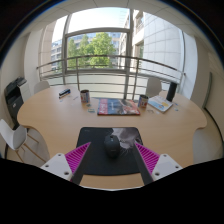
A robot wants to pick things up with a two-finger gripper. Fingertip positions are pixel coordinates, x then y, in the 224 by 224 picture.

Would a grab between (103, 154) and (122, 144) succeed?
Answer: Yes

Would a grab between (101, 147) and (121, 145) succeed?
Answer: Yes

